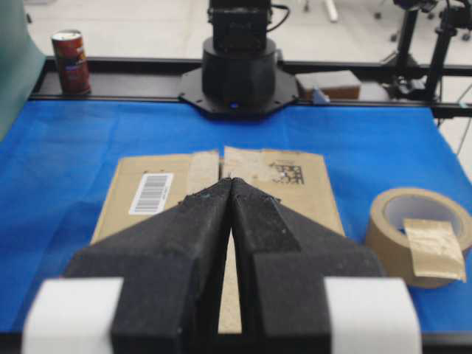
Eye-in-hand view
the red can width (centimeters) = 4.7
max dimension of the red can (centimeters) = 10.5
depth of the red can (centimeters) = 74.6
